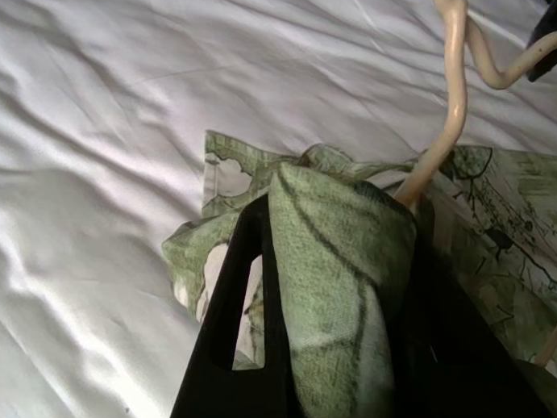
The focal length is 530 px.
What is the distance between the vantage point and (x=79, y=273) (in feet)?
0.888

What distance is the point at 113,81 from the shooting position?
345mm

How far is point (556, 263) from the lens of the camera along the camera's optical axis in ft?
1.130

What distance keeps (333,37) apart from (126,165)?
0.663 ft

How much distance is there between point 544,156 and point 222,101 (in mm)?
242

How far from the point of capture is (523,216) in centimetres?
35.8

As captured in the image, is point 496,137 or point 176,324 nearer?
point 176,324

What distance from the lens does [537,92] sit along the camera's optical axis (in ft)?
1.452

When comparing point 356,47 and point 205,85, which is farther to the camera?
point 356,47

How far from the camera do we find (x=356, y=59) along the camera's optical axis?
16.25 inches

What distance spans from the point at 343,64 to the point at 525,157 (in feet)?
0.500

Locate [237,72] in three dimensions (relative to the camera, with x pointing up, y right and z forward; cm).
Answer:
(9.6, -2.9, 37.2)

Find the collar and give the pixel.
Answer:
[342, 300]

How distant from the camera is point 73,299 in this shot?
262 millimetres

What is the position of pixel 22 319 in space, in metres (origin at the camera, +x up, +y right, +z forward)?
(-0.055, -0.126, 0.252)

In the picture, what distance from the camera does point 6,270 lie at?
0.868ft

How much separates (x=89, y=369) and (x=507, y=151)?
0.319m

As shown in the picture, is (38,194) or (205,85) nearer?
(38,194)
